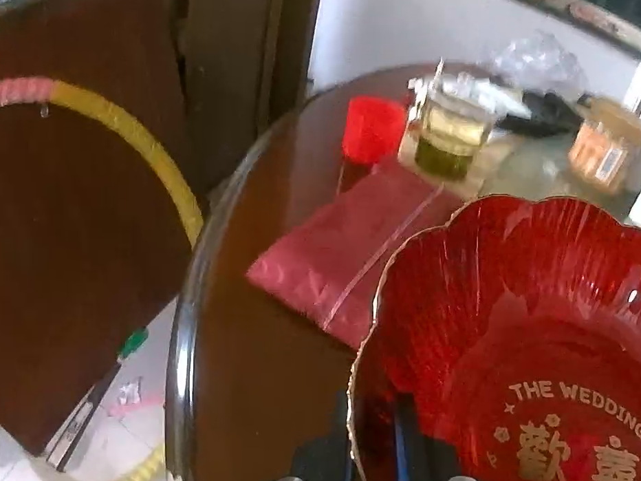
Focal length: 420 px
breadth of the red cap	4.9 cm
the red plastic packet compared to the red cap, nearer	the red plastic packet
